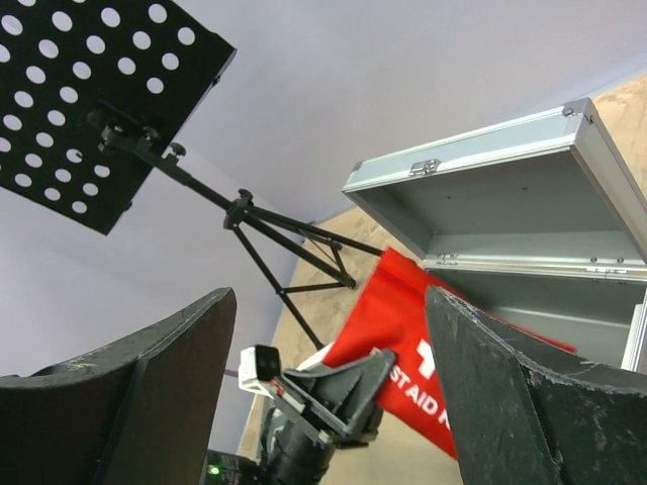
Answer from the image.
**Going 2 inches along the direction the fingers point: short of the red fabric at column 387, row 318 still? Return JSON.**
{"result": true}

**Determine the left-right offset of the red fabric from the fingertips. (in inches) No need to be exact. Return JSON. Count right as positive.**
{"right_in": 2}

